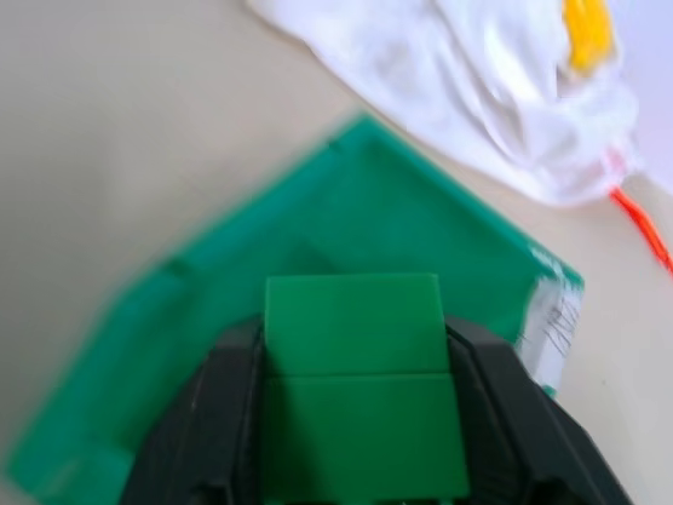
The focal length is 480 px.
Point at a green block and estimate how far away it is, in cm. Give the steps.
Pixel: (360, 323)
Edges: (265, 327), (443, 322)
Size in pixels = √((443 - 265)² + (327 - 322)²) = 178 px
Real size ≈ 3.1 cm
Distance from the camera = focal length · real size / size in pixels = 480 · 3.1 / 178 = 8.4 cm
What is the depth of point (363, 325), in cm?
8.4
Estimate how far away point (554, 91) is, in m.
0.369
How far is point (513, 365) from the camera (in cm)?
7.3
